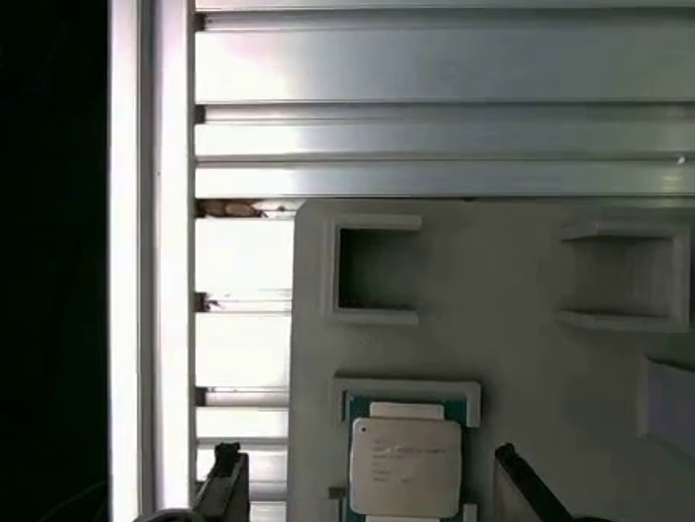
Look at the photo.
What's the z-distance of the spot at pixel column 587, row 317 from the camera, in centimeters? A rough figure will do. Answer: About 23 centimeters.
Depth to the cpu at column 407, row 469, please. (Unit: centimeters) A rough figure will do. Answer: About 24 centimeters.
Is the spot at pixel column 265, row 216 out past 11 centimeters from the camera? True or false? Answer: True.
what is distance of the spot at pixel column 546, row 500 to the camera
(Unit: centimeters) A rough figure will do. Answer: About 12 centimeters.
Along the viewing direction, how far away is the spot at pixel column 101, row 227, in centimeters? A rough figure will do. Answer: About 107 centimeters.
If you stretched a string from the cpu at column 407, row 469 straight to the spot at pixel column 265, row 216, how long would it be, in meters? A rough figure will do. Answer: About 0.12 meters.
